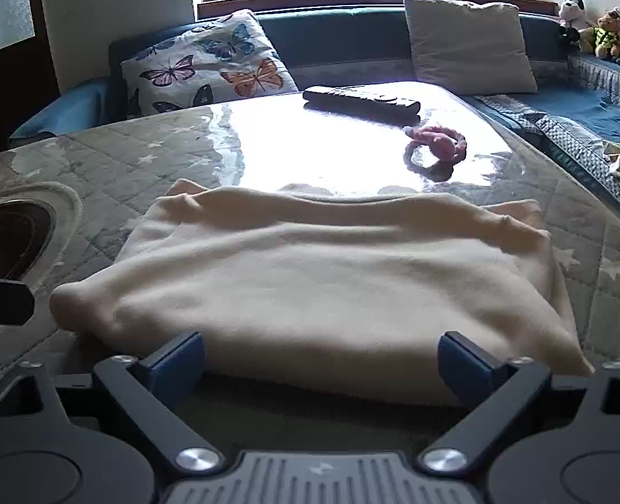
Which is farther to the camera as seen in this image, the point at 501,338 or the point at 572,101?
the point at 572,101

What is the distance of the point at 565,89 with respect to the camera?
1.618 meters

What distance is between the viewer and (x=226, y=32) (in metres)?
1.481

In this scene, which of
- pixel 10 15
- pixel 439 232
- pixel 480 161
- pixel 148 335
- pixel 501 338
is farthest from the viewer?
pixel 10 15

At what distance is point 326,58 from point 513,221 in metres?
1.697

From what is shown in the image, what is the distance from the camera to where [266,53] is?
1.512 metres

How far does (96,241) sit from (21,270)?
0.236ft

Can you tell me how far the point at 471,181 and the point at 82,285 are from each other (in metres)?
0.301

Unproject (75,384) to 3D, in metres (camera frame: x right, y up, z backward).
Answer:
(-0.053, -0.030, -0.080)

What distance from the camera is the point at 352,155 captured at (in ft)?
1.287

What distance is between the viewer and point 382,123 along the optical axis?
0.460 meters

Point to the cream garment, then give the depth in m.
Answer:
(321,272), 0.221 m

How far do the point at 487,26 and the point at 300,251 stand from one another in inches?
73.09

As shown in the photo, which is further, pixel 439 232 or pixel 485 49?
pixel 485 49

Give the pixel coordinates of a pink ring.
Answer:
[437, 147]

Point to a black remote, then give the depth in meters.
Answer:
[360, 102], 0.496 meters

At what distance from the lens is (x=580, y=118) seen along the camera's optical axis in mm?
1321

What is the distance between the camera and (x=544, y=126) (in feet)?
4.199

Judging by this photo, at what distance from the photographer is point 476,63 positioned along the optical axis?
5.321 feet

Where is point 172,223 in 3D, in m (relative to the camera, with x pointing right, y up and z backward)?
(-0.094, 0.019, -0.274)
